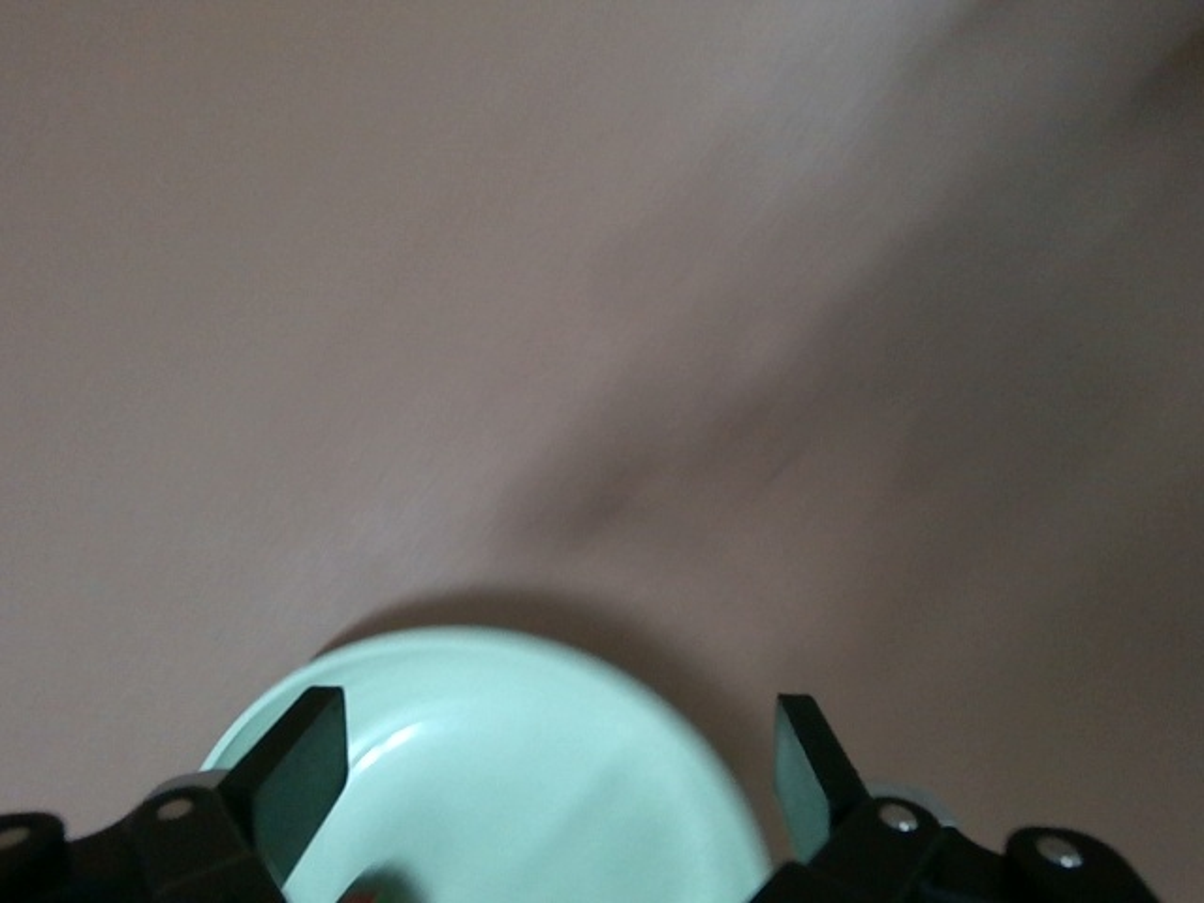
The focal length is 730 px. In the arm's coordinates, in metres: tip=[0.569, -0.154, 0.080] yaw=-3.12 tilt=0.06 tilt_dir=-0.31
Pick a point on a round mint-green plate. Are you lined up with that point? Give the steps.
Round mint-green plate: pixel (520, 776)
Going straight down, the gripper lands at: (592, 625)
Gap right in the picture ≈ -0.026 m
Gap up in the picture ≈ -0.052 m
Picture right, in the arm's axes = (cos(yaw), sin(yaw)) = (cos(-3.12), sin(-3.12)) = (-1.000, -0.022)
Picture up, in the arm's axes = (-sin(yaw), cos(yaw)) = (0.022, -1.000)
Move = gap right * picture right + gap up * picture up = -0.026 * (-1.000, -0.022) + (-0.052) * (0.022, -1.000) = (0.025, 0.053) m
New position = tip + move = (0.569, -0.154) + (0.025, 0.053) = (0.594, -0.101) m
Length of the move = sqrt(0.025^2 + 0.053^2) = 0.059 m
Lined up (within 0.02 m)? 0.059 >= 0.02, so no
